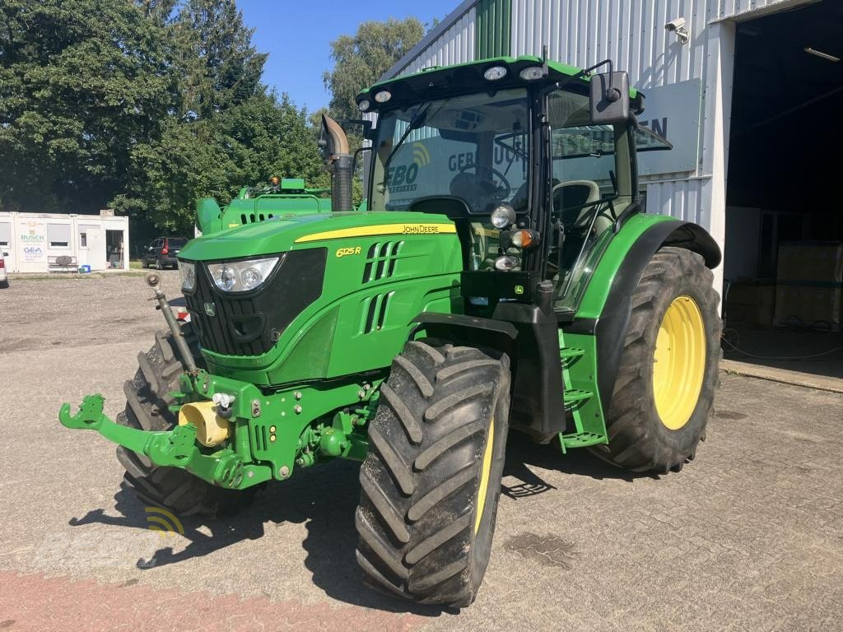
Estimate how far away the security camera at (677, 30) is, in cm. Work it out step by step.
Edges: (672, 19), (685, 44)
True size ≈ 31.0 cm
Size in pixels = √((685 - 672)² + (44 - 19)²) = 28 px
Focal length ≈ 680 px
Depth = focal length × true size / size in pixels = 680 × 31.0 / 28 = 752.9 cm
